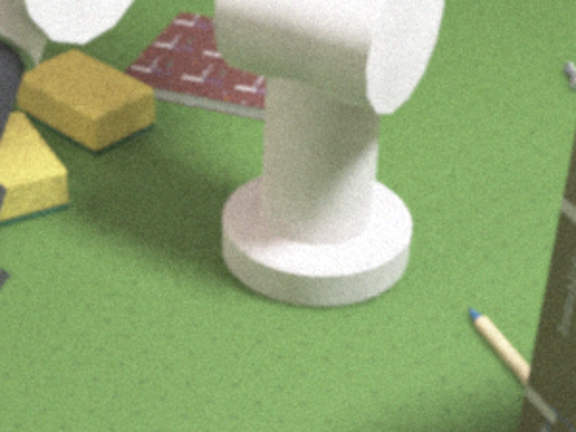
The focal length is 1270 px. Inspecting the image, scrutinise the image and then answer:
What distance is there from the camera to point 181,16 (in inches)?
50.31

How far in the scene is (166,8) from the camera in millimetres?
1320

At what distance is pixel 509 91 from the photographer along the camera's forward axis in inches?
47.07

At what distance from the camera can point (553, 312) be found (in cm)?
74.7

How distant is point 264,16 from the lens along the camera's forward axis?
83.0 centimetres

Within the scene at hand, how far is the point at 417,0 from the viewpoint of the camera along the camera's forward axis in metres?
0.839

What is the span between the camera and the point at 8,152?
39.74 inches

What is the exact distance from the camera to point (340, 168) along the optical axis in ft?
2.920
